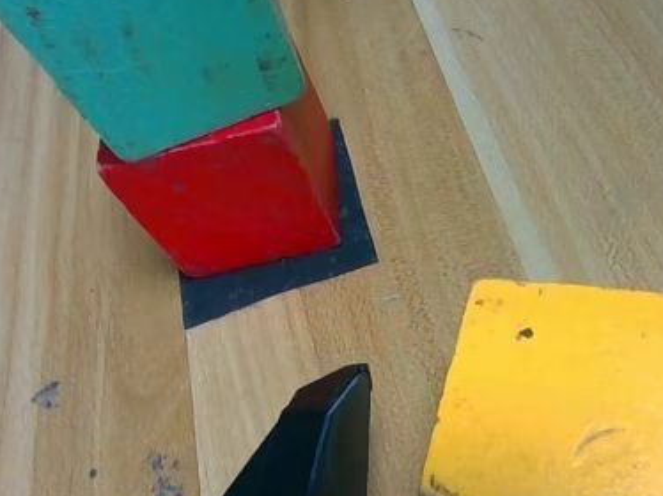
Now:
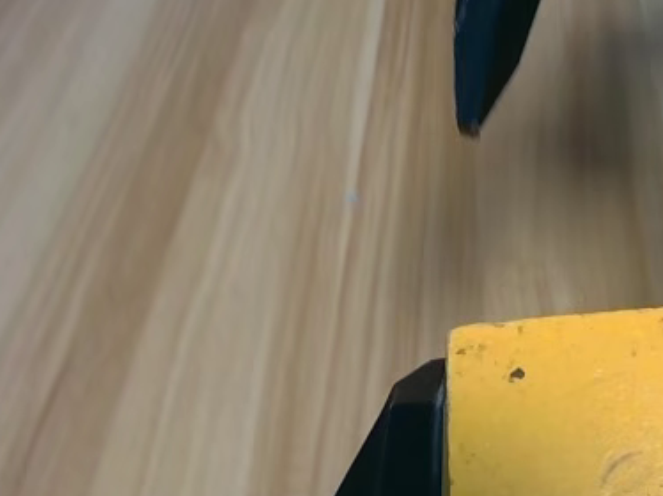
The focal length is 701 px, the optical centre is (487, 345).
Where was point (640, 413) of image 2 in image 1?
moved
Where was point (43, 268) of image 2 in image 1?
out of view
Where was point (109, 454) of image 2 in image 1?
out of view
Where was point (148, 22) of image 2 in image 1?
out of view
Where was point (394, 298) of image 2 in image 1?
hidden
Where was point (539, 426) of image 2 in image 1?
moved
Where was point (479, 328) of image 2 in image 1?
moved
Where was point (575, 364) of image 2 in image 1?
moved
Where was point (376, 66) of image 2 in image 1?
out of view
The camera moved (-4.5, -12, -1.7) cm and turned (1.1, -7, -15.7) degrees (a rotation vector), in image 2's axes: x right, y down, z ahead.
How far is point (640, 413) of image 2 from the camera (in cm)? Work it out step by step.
Same point in image 1: it moved, so can't triangulate
Depth by eye ≈ 10.4 cm
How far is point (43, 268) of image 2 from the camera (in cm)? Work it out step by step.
Same point in image 1: out of view, so can't triangulate
Depth by eye ≈ 29.1 cm
